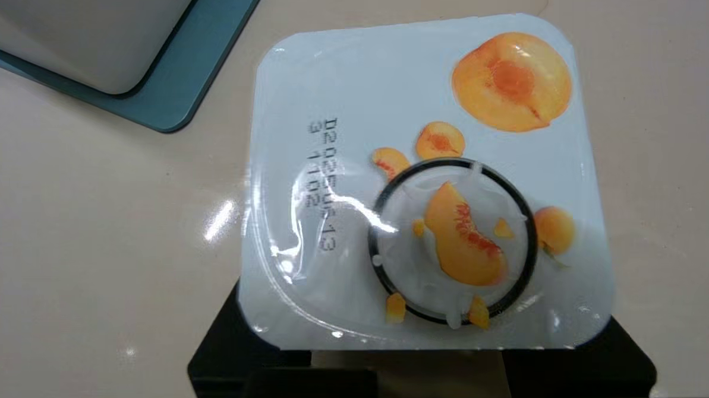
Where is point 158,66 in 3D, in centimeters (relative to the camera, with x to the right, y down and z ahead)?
(-8.2, -5.6, 16.6)

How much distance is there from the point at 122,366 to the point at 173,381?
2.0 centimetres

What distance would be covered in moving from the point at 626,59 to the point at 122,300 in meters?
0.205

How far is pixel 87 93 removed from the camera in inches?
6.71

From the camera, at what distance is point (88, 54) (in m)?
0.139

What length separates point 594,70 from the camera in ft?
0.465

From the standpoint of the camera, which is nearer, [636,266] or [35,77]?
[636,266]

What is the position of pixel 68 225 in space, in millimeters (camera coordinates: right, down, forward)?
(-112, 10, 155)

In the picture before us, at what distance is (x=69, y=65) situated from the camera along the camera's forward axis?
5.72 inches

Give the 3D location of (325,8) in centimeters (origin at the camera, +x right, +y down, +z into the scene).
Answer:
(-1.2, -8.1, 16.8)

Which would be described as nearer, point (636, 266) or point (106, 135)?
point (636, 266)

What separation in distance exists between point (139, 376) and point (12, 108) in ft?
0.441

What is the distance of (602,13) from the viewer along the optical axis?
0.485 ft

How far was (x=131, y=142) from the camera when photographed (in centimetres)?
16.2

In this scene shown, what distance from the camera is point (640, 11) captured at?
0.146 metres

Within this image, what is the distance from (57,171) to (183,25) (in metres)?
0.080

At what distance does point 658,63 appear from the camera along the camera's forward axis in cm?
13.9

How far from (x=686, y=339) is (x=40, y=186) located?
0.782 ft

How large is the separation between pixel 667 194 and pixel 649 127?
2.5cm

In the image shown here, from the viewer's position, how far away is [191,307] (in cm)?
13.8
